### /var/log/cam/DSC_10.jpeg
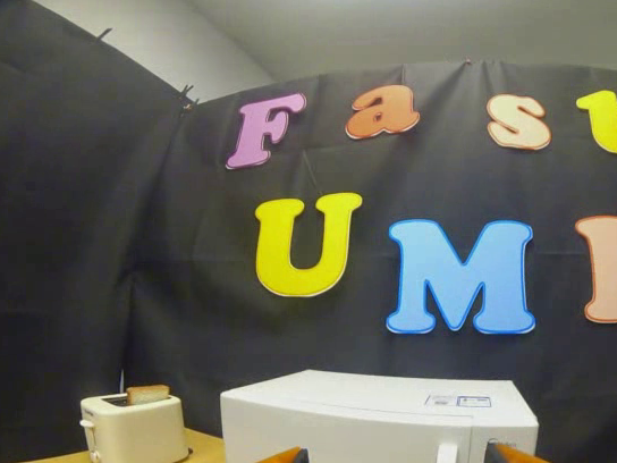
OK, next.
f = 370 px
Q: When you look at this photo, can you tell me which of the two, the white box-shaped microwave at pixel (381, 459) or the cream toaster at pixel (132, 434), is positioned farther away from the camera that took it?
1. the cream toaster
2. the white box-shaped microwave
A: 1. the cream toaster
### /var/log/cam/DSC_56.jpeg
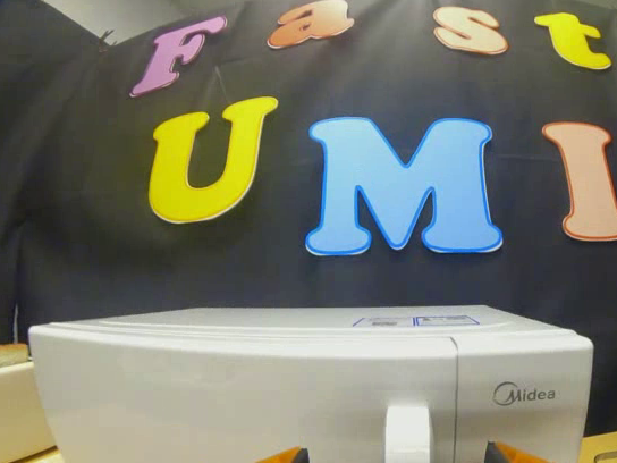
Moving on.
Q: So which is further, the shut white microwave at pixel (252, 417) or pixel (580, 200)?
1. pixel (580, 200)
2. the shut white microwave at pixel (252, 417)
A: 1. pixel (580, 200)
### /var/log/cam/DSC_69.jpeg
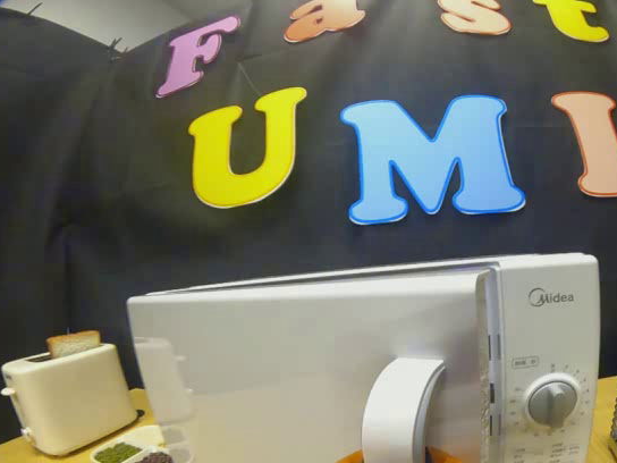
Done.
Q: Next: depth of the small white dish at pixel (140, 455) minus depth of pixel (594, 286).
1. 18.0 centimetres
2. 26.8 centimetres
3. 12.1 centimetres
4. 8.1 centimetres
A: 1. 18.0 centimetres
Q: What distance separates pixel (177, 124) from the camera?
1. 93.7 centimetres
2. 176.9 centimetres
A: 1. 93.7 centimetres
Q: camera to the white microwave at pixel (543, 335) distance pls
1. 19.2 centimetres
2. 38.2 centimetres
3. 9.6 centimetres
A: 1. 19.2 centimetres
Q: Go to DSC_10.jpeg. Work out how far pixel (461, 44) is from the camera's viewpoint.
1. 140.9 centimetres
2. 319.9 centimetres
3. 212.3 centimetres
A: 3. 212.3 centimetres
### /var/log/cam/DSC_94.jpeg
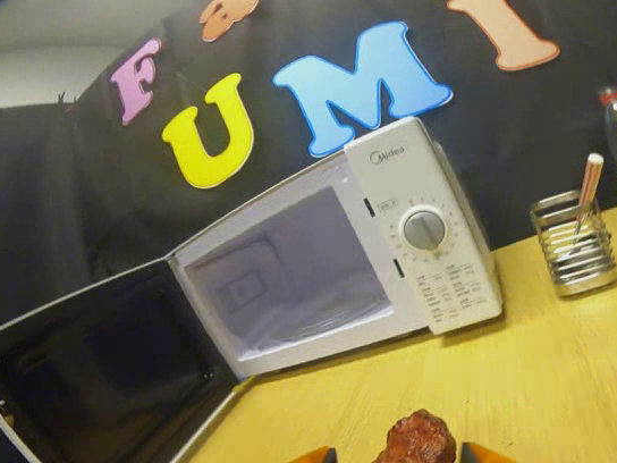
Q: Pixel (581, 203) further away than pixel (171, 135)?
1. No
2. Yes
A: 1. No
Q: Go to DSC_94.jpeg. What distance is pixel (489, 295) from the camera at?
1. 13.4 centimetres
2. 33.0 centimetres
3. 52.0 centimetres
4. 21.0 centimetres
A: 2. 33.0 centimetres
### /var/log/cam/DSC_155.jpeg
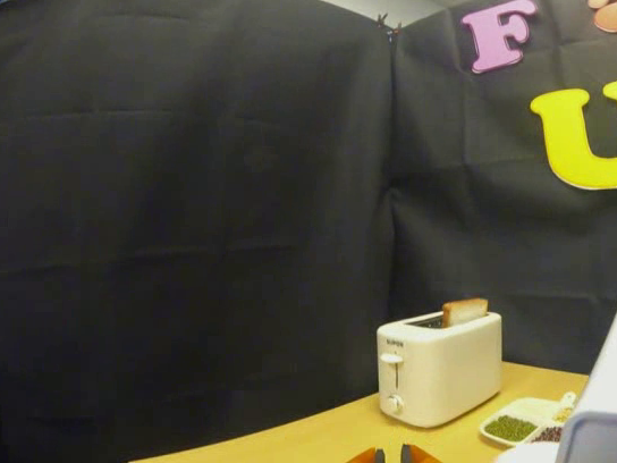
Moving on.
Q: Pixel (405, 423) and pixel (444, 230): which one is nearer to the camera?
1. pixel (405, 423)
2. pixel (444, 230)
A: 1. pixel (405, 423)
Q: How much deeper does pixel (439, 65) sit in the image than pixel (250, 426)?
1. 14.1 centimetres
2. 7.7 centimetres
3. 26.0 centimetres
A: 3. 26.0 centimetres
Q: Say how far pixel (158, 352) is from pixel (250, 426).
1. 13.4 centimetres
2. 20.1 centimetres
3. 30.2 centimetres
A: 3. 30.2 centimetres
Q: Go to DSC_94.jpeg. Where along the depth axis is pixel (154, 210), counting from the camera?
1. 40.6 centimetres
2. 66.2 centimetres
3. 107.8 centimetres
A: 3. 107.8 centimetres
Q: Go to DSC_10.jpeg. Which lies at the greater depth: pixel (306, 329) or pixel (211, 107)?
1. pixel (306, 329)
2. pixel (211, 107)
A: 2. pixel (211, 107)
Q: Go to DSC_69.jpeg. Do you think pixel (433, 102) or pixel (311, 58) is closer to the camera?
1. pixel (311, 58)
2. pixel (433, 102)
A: 2. pixel (433, 102)
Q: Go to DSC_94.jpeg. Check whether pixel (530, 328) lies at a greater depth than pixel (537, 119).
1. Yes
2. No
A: 2. No
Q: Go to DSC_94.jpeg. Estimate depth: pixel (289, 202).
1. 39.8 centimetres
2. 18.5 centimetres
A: 1. 39.8 centimetres
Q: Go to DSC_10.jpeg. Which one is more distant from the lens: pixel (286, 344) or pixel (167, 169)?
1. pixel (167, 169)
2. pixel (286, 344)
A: 1. pixel (167, 169)
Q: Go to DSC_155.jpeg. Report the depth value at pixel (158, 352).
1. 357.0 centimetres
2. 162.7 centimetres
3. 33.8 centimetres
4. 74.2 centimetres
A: 4. 74.2 centimetres
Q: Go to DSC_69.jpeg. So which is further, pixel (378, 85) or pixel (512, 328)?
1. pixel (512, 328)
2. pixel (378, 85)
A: 2. pixel (378, 85)
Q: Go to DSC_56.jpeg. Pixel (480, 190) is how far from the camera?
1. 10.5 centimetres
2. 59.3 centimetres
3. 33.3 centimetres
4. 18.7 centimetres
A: 2. 59.3 centimetres
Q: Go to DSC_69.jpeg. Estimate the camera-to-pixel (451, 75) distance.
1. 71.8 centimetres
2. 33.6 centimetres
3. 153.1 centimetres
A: 1. 71.8 centimetres
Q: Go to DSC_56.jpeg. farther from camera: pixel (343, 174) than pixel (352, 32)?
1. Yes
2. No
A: 2. No
